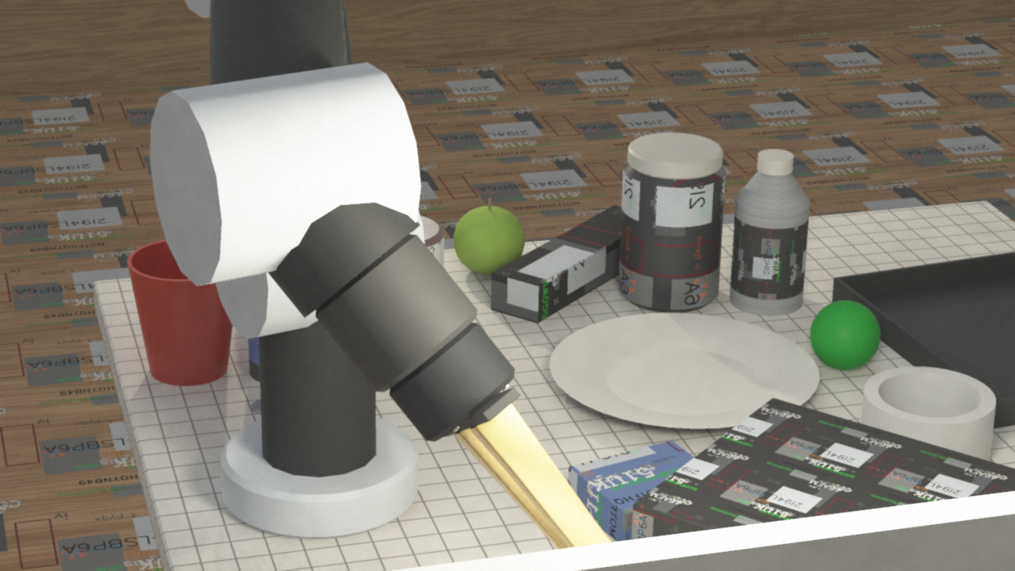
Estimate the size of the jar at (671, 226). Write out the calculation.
Physical size ~ 15.4 cm
Opposite edges: (668, 312), (675, 133)
Apparent size = sqrt((675 - 668)**2 + (312 - 133)**2) = 179 px
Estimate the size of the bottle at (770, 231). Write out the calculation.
Physical size ~ 14.3 cm
Opposite edges: (765, 315), (776, 149)
Apparent size = sqrt((776 - 765)**2 + (315 - 149)**2) = 166 px
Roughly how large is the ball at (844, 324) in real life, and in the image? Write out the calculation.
Physical size ~ 5.5 cm
Opposite edges: (844, 300), (844, 369)
Apparent size = 369 - 300 = 69 px
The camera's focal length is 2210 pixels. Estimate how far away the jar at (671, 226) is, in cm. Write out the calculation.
Depth = focal length * physical size / apparent size = 2210 * 15.4 / 179 = 190.1 cm
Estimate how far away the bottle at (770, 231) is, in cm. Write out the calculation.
Depth = focal length * physical size / apparent size = 2210 * 14.3 / 166 = 190.4 cm
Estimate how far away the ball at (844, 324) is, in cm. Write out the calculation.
Depth = focal length * physical size / apparent size = 2210 * 5.5 / 69 = 176.2 cm
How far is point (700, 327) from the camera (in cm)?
184.3
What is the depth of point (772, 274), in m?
1.882
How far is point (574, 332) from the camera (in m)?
1.821
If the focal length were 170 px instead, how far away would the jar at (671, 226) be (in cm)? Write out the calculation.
Depth = focal length * physical size / apparent size = 170 * 15.4 / 179 = 14.6 cm
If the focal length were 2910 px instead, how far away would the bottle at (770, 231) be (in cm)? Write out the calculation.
Depth = focal length * physical size / apparent size = 2910 * 14.3 / 166 = 250.7 cm
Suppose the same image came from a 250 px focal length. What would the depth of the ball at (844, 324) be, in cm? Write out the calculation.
Depth = focal length * physical size / apparent size = 250 * 5.5 / 69 = 19.9 cm
